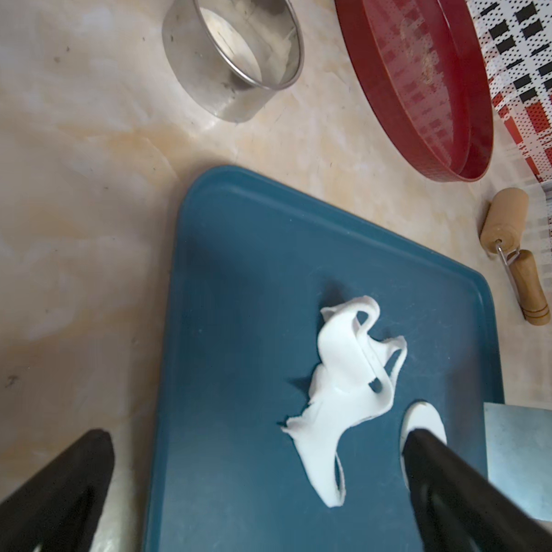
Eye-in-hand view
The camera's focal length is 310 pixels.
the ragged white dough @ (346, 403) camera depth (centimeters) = 19.0
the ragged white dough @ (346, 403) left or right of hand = right
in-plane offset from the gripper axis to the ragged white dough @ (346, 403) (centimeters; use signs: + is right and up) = (5.6, -6.5)
